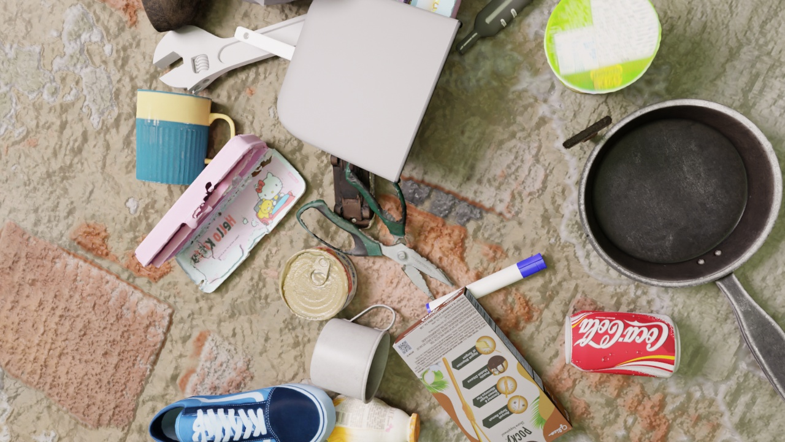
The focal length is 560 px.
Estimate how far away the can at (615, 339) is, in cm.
58.6
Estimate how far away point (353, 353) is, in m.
0.617
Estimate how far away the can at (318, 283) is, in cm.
67.0
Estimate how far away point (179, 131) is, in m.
0.641
